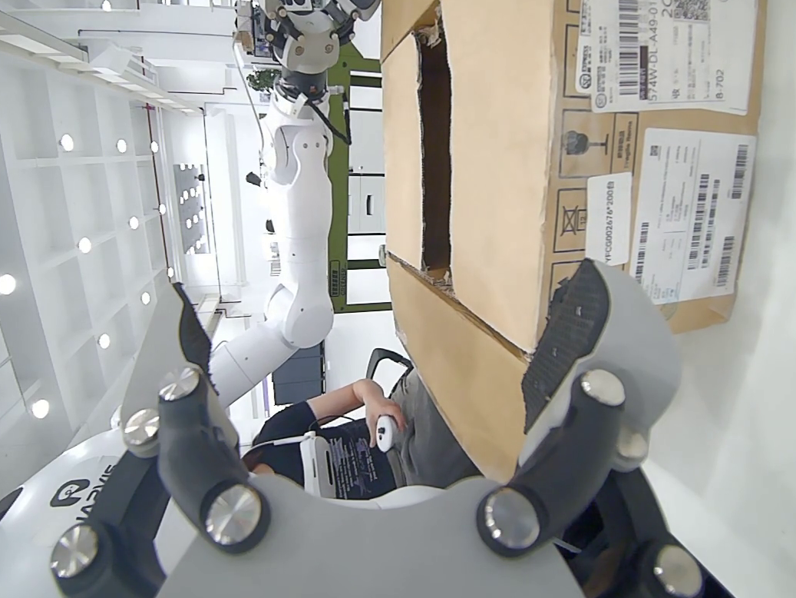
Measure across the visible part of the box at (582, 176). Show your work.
True span ≈ 31.8 cm
Edges: (386, 176), (751, 176)
Apparent span = 751 − 386 = 365 px
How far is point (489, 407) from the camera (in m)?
0.26
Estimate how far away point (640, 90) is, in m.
0.17
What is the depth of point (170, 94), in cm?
619.3
